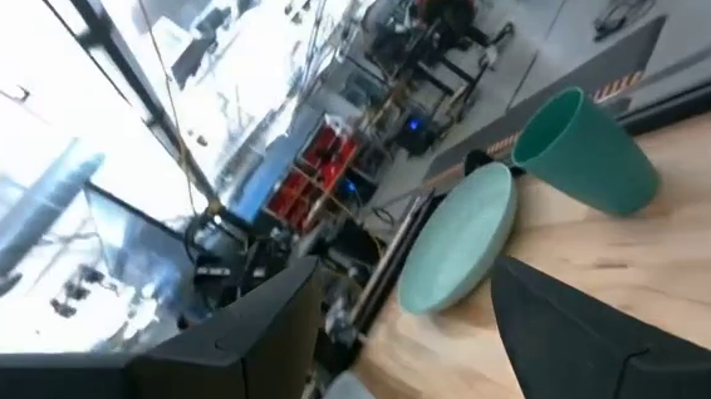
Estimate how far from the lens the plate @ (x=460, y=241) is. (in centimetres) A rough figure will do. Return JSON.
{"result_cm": 64}
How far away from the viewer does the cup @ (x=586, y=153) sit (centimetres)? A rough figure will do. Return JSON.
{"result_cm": 32}
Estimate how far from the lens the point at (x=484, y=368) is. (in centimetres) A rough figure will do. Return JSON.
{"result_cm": 40}
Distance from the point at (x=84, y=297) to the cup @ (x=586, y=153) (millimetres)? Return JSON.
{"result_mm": 5053}
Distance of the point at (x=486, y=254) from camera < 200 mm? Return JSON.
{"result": false}
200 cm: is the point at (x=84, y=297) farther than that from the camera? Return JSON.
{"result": true}
